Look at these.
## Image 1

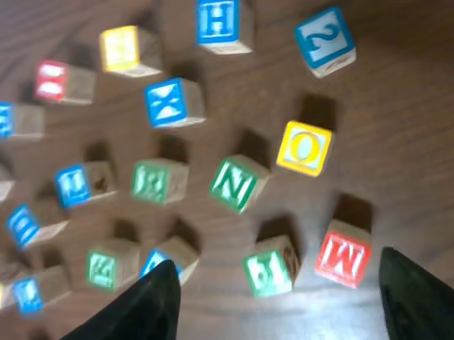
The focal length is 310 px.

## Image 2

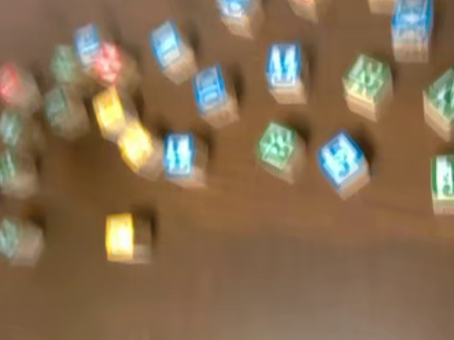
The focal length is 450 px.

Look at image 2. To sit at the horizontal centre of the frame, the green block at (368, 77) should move left.
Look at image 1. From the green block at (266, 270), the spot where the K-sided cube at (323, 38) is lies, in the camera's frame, 0.04 m right, 0.15 m up and 0.03 m back.
